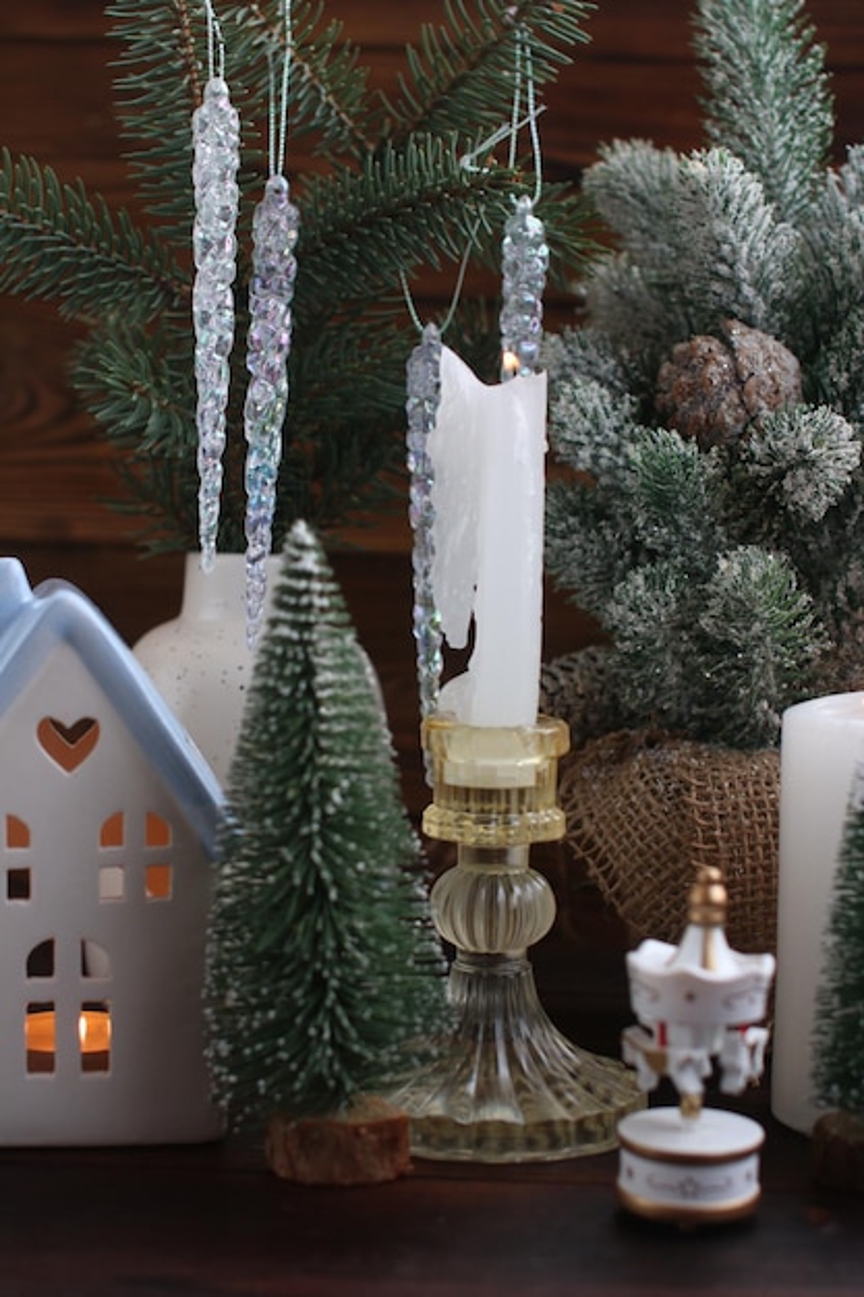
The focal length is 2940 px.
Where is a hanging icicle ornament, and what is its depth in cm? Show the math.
Location: (266, 378)
Edges: (253, 643), (278, 175)
Apparent span = sqrt((278 - 253)**2 + (643 - 175)**2) = 469 px
Actual span ~ 12.8 cm
Depth = focal length * actual span / apparent span = 2940 * 12.8 / 469 = 80.2 cm
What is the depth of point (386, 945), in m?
0.745
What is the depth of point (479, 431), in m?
0.772
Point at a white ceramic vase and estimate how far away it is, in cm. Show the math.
Location: (206, 655)
Edges: (218, 554), (220, 782)
Apparent span = sqrt((220 - 218)**2 + (782 - 554)**2) = 228 px
Actual span ~ 6.7 cm
Depth = focal length * actual span / apparent span = 2940 * 6.7 / 228 = 86.4 cm
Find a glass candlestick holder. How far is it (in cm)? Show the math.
Location: (494, 968)
Edges: (485, 728), (519, 1159)
Apparent span = sqrt((519 - 485)**2 + (1159 - 728)**2) = 432 px
Actual span ~ 11.5 cm
Depth = focal length * actual span / apparent span = 2940 * 11.5 / 432 = 78.3 cm
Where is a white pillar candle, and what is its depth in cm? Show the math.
Location: (492, 539)
Edges: (467, 365), (496, 722)
Apparent span = sqrt((496 - 467)**2 + (722 - 365)**2) = 358 px
Actual span ~ 9.4 cm
Depth = focal length * actual span / apparent span = 2940 * 9.4 / 358 = 77.2 cm
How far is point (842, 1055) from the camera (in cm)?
74.3
